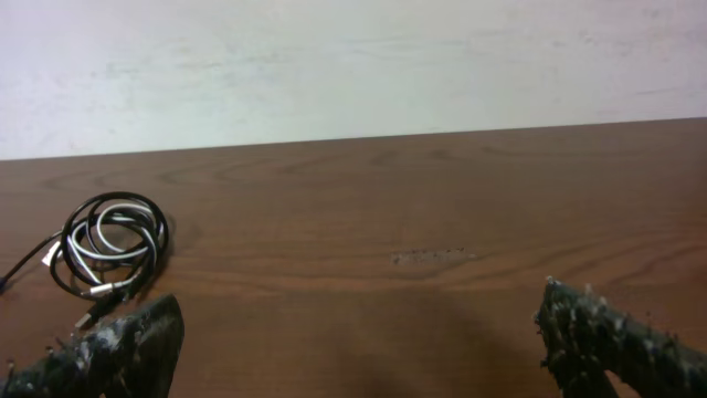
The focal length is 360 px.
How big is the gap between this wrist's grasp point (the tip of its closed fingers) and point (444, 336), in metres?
0.206

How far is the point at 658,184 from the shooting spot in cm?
41.7

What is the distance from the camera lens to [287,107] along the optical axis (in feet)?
1.908

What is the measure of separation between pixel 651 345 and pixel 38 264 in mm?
513

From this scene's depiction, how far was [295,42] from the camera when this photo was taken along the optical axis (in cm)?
52.8

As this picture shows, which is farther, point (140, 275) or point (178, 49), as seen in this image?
point (178, 49)

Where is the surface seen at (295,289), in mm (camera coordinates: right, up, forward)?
(-50, -84, 327)

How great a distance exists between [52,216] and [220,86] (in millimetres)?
293

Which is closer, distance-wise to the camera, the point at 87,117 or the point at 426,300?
the point at 426,300

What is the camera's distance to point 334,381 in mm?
250

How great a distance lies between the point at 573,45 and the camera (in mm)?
515

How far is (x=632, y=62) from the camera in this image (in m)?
0.523

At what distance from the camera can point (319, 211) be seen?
42.8 cm

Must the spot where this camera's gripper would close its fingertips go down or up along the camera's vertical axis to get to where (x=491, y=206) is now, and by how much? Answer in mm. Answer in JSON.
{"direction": "up", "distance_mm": 25}

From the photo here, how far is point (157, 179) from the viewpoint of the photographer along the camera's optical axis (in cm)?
53.6

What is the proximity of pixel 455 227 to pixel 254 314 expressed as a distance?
0.720 ft

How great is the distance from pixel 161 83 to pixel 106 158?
0.588 feet

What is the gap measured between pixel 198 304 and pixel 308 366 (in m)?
0.126

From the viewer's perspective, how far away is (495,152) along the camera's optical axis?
0.521 m

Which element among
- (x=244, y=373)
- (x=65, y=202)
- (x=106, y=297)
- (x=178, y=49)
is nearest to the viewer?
(x=244, y=373)

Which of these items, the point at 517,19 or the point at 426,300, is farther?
the point at 517,19

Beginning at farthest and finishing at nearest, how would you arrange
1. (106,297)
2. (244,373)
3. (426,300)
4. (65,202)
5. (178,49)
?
(178,49) > (65,202) > (106,297) > (426,300) > (244,373)

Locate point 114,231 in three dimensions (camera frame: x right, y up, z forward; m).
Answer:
(-0.285, -0.041, 0.429)

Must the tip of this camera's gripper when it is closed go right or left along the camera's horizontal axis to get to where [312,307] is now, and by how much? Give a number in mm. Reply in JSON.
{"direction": "left", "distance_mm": 33}

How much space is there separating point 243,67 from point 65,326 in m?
0.403

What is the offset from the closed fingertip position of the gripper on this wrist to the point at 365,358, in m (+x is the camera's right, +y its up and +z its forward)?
(0.011, -0.084, 0.168)

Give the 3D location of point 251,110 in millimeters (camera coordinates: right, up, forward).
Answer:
(-162, 143, 586)
